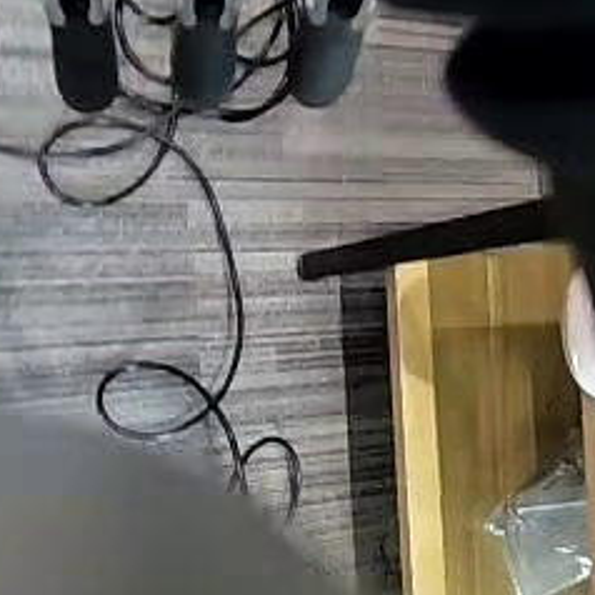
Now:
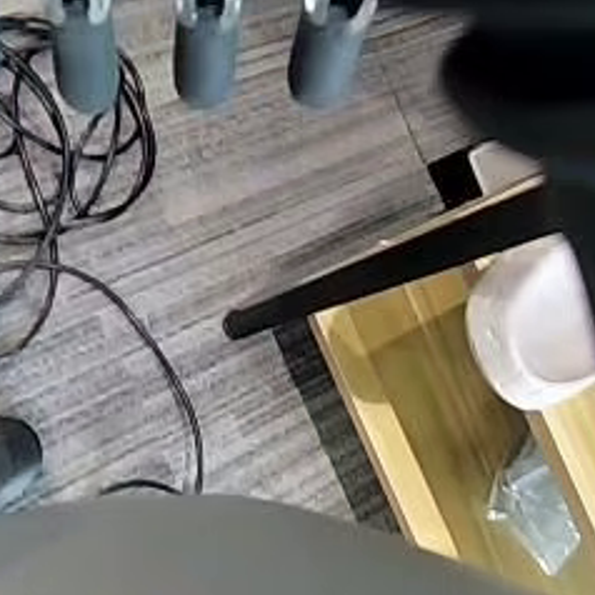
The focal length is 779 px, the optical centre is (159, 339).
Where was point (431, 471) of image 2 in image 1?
[448, 463]
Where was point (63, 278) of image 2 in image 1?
[170, 157]
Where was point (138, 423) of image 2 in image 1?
[186, 317]
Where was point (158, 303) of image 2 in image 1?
[246, 217]
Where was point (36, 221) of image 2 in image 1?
[165, 94]
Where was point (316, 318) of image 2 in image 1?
[392, 282]
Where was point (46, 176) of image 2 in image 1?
hidden
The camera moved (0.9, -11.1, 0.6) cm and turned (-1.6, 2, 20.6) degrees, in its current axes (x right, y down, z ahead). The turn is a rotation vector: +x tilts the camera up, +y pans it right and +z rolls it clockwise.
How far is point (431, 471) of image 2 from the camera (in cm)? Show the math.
Match in image 1: (448, 463)
Lens distortion: small
Without the rotation = (448, 463) rotated by (1.6, -2, -20.6) degrees = (438, 337)
Shift in y = 337 - 471 = -134 px
Pixels from centre = 337 - 339 = -2 px
Depth = (focal length * move down - pixels from centre * move ahead) / shift = (779 * (-11.1) - (-2) * 0.6) / (-134) = (-8646.9 - (-1.2)) / (-134) = -8645.7 / (-134) = 64.5 cm
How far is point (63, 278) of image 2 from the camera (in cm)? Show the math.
Match in image 1: (170, 157)
Lens distortion: small
Without the rotation = (170, 157) rotated by (1.6, -2, -20.6) degrees = (74, 147)
Shift in y = 147 - 278 = -131 px
Pixels from centre = 147 - 339 = -192 px
Depth = (focal length * move down - pixels from centre * move ahead) / shift = (779 * (-11.1) - (-192) * 0.6) / (-131) = (-8646.9 - (-115.2)) / (-131) = -8531.7 / (-131) = 65.1 cm
